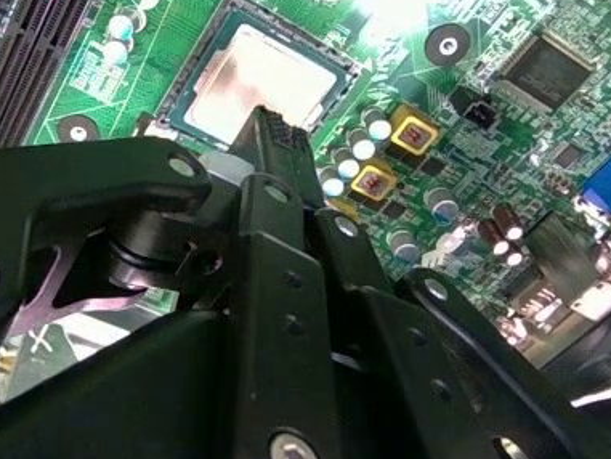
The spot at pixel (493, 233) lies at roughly 0.210 meters from the camera.
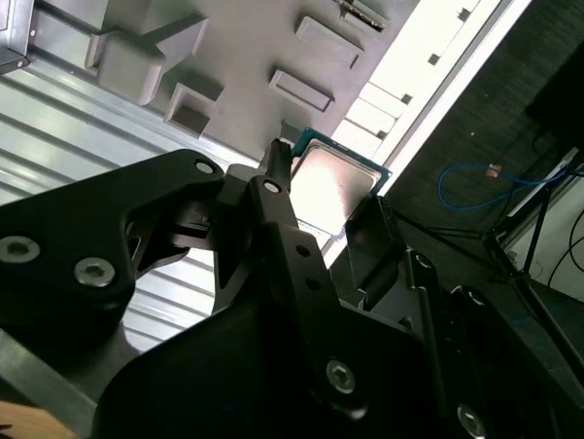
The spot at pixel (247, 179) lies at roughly 0.121 meters from the camera.
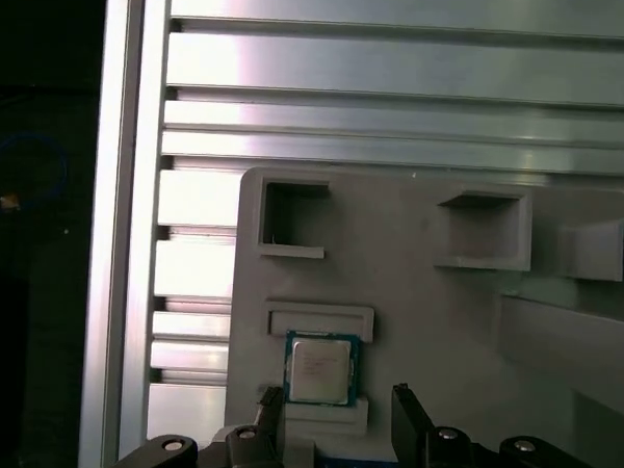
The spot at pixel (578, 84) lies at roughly 0.234 meters from the camera.
